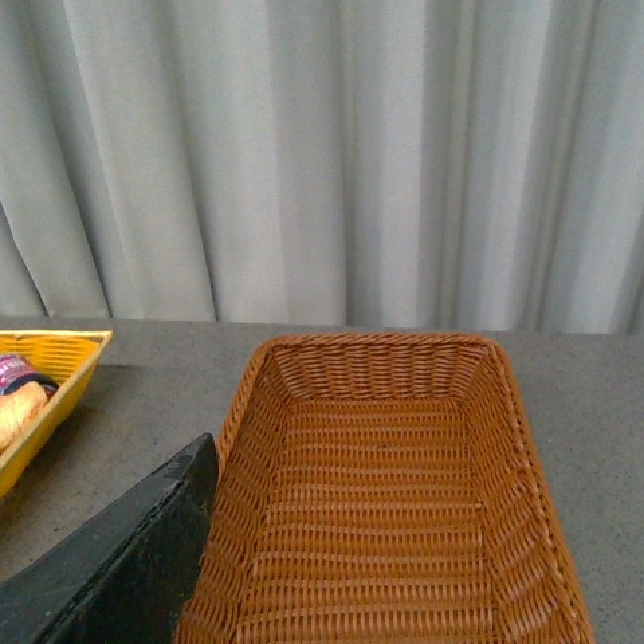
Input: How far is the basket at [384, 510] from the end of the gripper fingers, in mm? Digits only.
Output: 345
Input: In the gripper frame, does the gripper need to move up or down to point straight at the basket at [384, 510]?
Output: down
